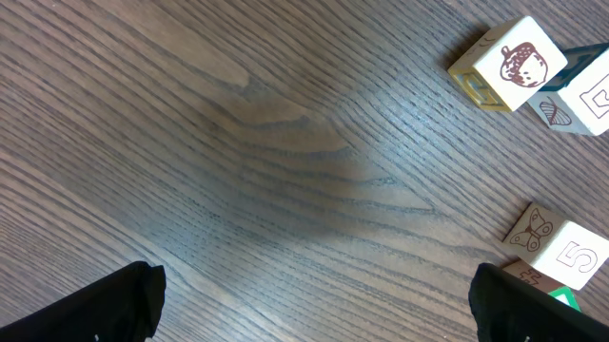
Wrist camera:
Relative to the camera, the spot at x=263, y=153 sits at a depth of 181 mm.
Relative to the camera, the spot at x=200, y=111 sits at a depth of 177 mm.
Relative to the camera, the spot at x=50, y=24 sits at a depth of 168 mm.
